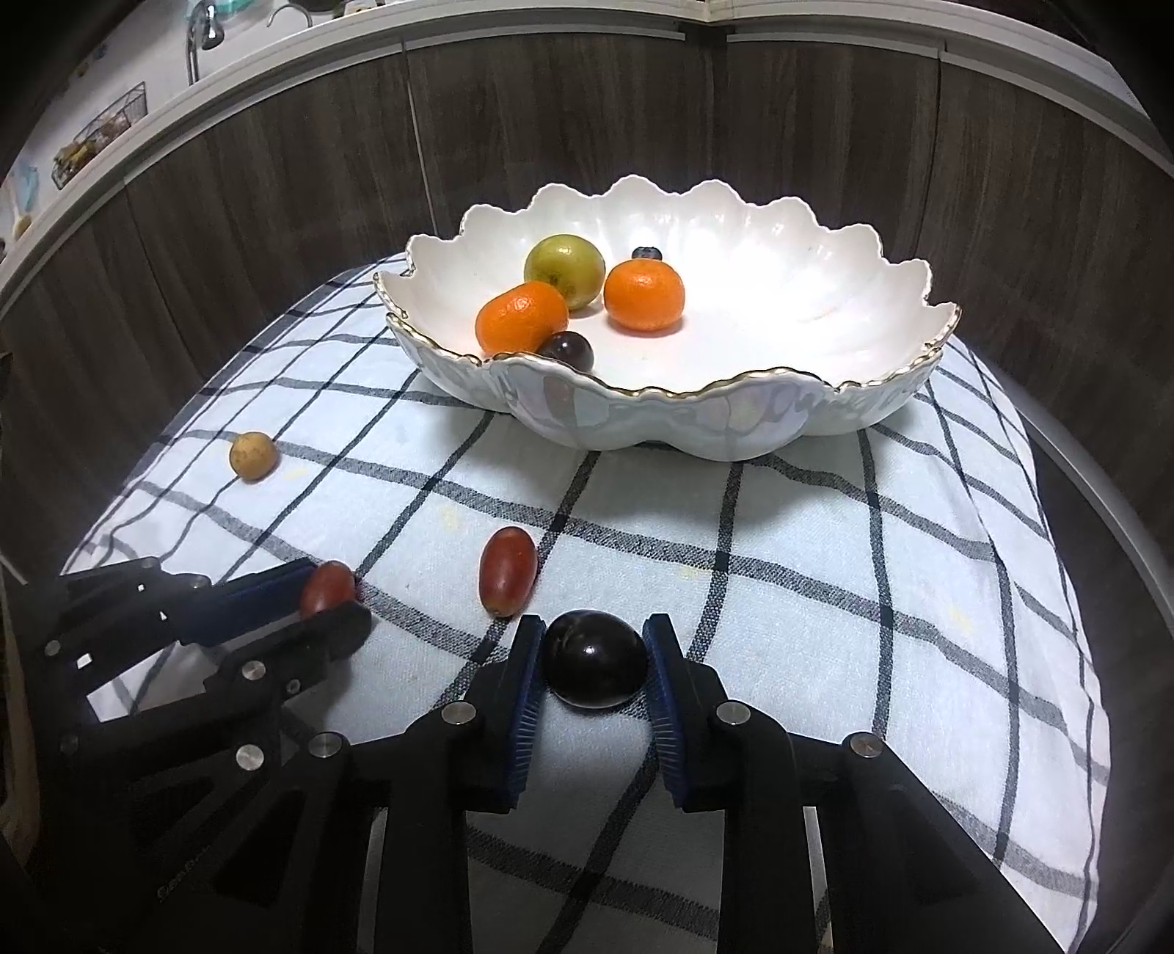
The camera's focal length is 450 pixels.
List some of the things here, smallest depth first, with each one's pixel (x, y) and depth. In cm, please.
- blueberry: [592, 660], 10.3 cm
- checkered tablecloth: [902, 579], 13.1 cm
- red grape: [508, 573], 13.6 cm
- blueberry: [571, 348], 18.6 cm
- white scalloped bowl: [792, 326], 23.7 cm

